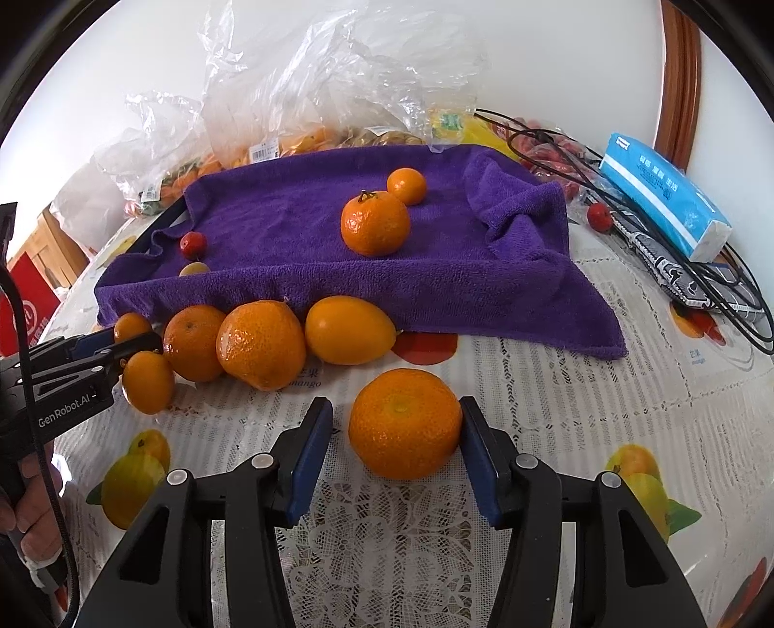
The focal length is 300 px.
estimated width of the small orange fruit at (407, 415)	39 millimeters
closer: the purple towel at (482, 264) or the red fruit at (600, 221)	The purple towel
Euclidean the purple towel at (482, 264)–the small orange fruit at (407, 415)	75 millimeters
